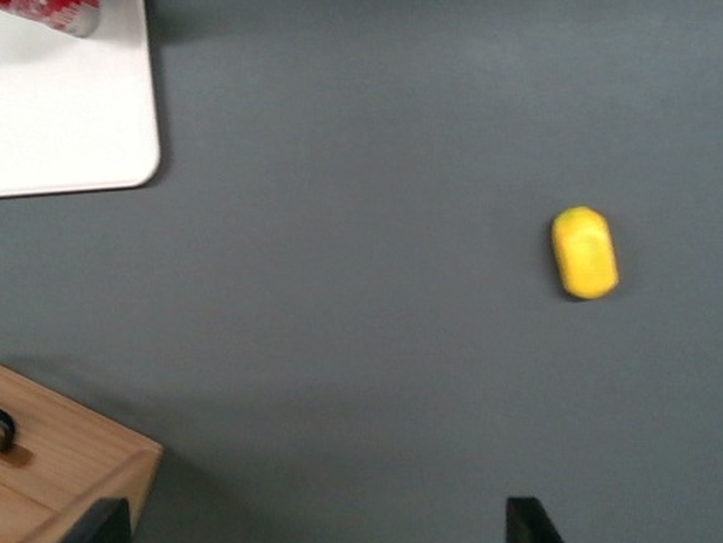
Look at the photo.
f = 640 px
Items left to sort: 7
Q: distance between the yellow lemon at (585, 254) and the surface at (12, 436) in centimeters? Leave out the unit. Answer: 53.4
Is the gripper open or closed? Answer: The gripper is open, with its fingers spread apart.
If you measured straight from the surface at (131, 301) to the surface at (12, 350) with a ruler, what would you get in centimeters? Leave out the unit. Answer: 15.6
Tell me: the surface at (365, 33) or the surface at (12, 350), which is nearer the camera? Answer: surface at (365, 33)
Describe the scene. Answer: A small yellow object lies on a plain dark grey surface. At the left edge are part of a white board or tray with a red and silver can on it, and the corner of a light wooden box with a black handle. Two dark gripper fingertips show at the bottom.
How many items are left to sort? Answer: 7 items
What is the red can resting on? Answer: The red can is on the white board or tray.
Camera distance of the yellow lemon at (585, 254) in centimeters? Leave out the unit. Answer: 55.0
